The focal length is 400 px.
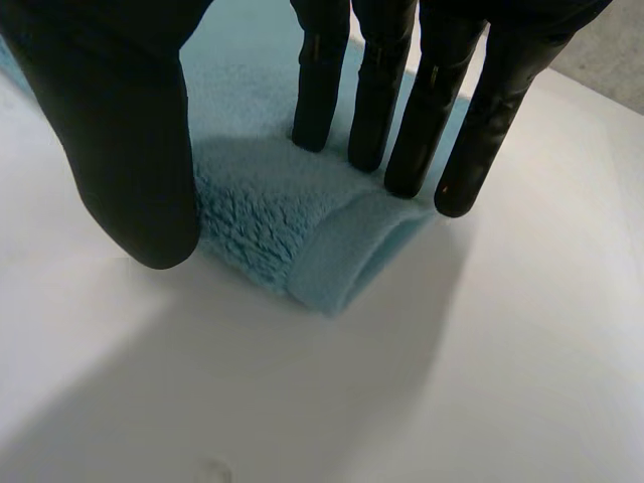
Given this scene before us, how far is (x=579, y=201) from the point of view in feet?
0.77

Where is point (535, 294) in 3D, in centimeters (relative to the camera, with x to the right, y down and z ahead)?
(8.7, 2.3, 15.8)

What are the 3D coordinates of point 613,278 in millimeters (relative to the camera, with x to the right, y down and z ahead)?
(142, 19, 189)

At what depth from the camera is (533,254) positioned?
178 mm

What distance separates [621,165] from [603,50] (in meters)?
0.31

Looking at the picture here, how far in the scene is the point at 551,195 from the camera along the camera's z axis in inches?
8.95

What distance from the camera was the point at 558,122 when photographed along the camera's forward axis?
339 millimetres

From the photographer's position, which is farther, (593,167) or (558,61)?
(558,61)

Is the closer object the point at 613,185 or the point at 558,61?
the point at 613,185

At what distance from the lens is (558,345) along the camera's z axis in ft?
0.47

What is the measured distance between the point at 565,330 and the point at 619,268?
0.259ft

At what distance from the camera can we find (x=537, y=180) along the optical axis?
9.26 inches

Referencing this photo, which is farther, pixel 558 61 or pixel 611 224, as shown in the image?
pixel 558 61

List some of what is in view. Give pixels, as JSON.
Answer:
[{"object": "towel", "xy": [263, 211]}]

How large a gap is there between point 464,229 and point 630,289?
93 millimetres

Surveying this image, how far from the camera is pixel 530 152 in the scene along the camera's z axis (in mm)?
263

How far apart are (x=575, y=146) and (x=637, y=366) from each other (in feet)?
0.70

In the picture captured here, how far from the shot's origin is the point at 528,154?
0.26m
